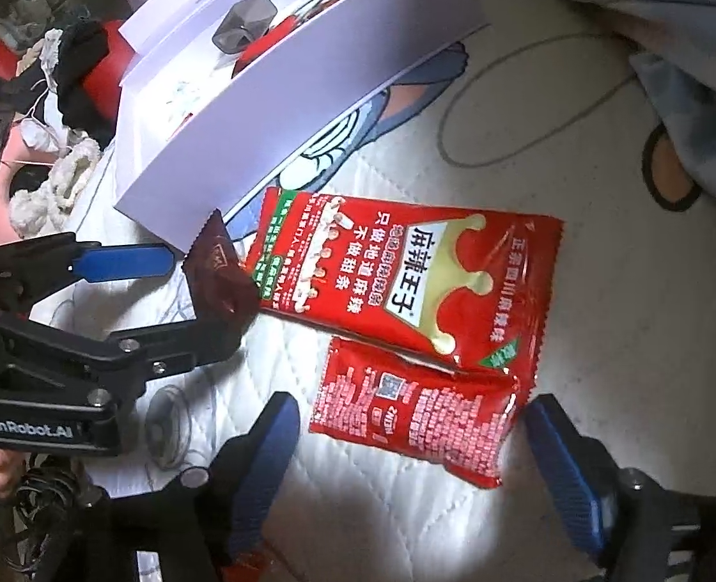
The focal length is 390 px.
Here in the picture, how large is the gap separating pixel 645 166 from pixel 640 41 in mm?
76

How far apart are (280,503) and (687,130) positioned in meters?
0.23

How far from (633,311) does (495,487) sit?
0.07 m

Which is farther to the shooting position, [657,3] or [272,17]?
[272,17]

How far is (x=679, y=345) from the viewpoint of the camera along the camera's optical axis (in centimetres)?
9.9

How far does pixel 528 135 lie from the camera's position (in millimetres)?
147

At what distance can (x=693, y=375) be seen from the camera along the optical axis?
9.3cm

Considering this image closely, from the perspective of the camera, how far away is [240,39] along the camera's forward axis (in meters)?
0.27

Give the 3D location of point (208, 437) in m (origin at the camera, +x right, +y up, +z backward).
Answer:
(-0.071, -0.067, -0.165)

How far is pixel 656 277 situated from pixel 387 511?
0.13 metres

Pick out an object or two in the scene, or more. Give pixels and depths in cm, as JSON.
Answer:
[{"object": "small red clip", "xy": [245, 571], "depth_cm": 12.5}, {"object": "large red packet", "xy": [408, 274], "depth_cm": 13.9}, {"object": "small red sachet", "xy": [415, 414], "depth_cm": 12.2}]

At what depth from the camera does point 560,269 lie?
0.408 ft

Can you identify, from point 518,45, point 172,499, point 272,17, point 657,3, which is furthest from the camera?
point 272,17

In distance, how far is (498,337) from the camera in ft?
0.40

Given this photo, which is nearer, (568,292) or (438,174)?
(568,292)

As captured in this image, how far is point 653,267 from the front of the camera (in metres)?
0.11

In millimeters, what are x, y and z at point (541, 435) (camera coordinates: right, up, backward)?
(49, -40, -93)

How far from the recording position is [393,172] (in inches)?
6.49
